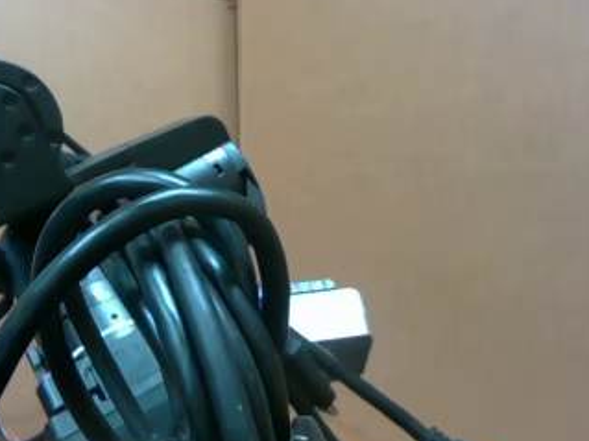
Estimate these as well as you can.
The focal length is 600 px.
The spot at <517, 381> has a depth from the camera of 61.8 cm.
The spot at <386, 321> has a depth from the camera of 75.8 cm.
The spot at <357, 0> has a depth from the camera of 75.6 cm.
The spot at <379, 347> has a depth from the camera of 77.4 cm.
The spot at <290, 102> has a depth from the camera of 88.2 cm.
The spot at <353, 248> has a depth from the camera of 79.8 cm.
